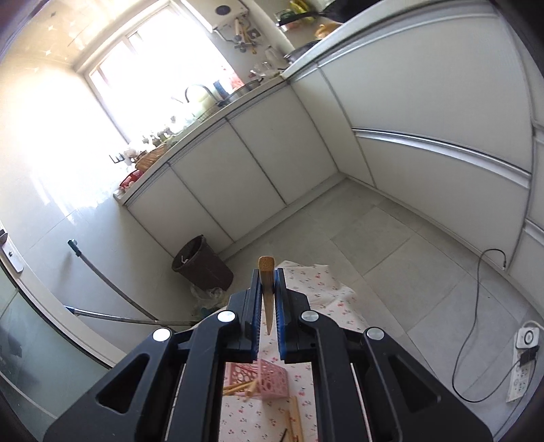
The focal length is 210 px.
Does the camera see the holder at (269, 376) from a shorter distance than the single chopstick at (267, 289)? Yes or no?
No
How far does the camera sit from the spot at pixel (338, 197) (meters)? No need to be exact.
It's roughly 1.22 meters from the lens.
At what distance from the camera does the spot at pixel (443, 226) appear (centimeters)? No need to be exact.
Looks like 55 centimeters.
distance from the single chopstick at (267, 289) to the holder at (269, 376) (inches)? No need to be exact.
About 12 inches apart.
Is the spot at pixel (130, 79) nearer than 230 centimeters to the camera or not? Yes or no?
Yes
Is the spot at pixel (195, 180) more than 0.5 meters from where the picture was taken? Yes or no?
Yes
